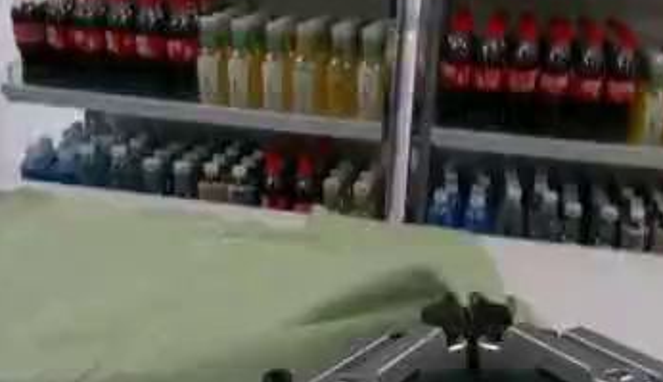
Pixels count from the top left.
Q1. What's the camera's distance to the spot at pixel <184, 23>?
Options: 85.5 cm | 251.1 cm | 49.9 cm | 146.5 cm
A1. 146.5 cm

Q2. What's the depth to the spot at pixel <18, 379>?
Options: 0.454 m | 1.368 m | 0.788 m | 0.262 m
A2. 0.454 m

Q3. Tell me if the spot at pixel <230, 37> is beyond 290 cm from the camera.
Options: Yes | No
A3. No

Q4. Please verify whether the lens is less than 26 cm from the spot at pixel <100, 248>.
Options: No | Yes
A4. No

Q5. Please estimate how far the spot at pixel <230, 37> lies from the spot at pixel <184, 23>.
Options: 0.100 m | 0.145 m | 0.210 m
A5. 0.100 m

